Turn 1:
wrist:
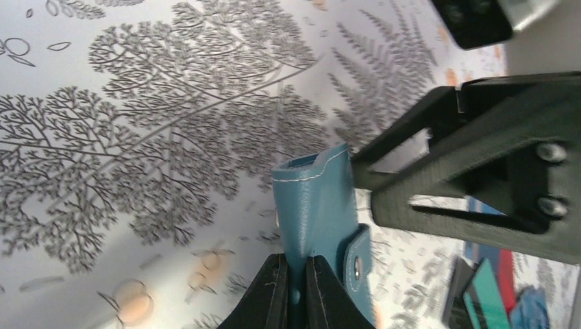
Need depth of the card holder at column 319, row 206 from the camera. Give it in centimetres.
about 9.4 centimetres
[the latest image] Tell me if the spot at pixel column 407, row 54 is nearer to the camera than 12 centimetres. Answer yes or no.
no
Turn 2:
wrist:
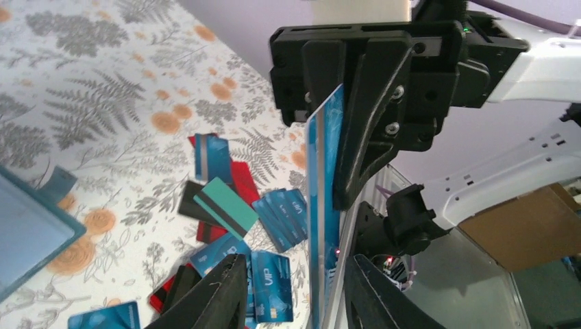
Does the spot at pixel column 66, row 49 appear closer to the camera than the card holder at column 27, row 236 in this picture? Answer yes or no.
no
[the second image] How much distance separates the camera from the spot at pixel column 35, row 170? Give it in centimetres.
about 30.1 centimetres
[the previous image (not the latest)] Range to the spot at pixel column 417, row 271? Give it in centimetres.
about 20.2 centimetres
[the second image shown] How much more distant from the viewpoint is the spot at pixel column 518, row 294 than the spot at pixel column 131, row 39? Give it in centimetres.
about 30.7 centimetres
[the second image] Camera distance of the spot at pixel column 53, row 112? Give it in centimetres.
about 34.5 centimetres
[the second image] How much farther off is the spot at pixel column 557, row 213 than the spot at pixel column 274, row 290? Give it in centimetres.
about 31.2 centimetres
